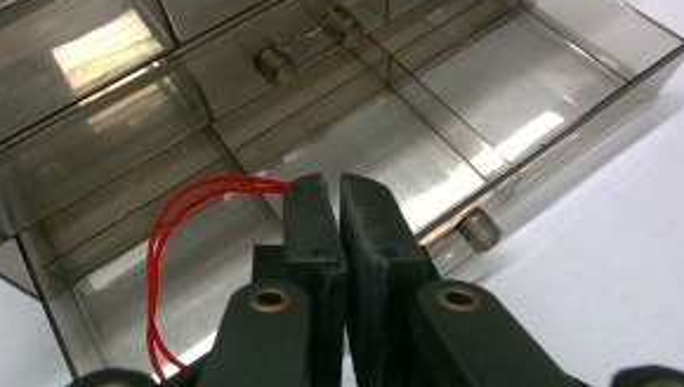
the lowest drawer @ (451,123) camera distance:
204mm
viewer distance to pixel (583,102):
207mm
pixel (663,279) depth estimate:
171mm
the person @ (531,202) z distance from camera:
no person in view
